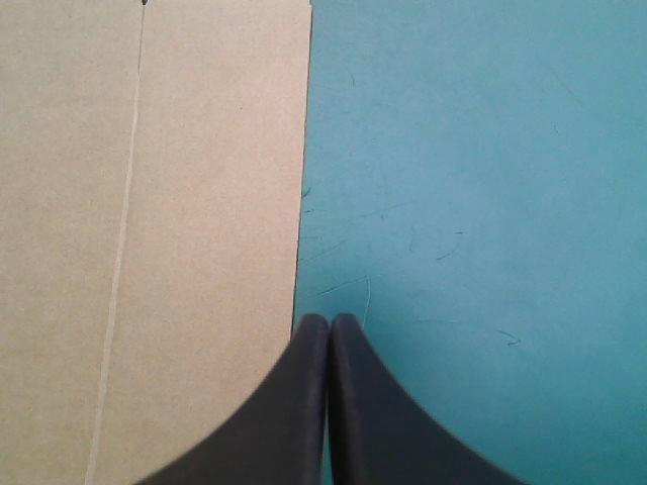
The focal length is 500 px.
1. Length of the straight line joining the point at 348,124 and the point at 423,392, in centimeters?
15.2 centimeters
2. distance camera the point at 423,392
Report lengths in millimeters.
263 millimeters
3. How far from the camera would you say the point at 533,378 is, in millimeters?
261 millimeters
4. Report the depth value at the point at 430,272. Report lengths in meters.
0.273 meters
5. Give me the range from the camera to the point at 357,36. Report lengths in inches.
11.7 inches
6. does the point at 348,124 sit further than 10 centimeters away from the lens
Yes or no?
yes
